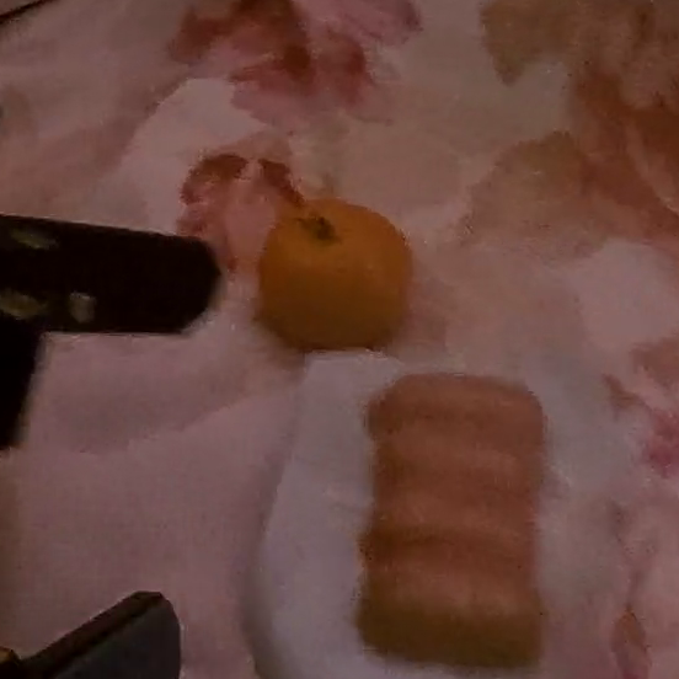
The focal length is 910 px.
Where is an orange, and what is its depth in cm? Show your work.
Pixel: (332, 270)
Edge pixels: (256, 275), (411, 275)
Size in pixels = 411 − 256 = 155 px
Actual size ≈ 3.6 cm
Distance from the camera = focal length × actual size / size in pixels = 910 × 3.6 / 155 = 21.1 cm
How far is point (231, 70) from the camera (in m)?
0.26
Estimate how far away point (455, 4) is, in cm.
24.6
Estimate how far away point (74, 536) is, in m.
0.17
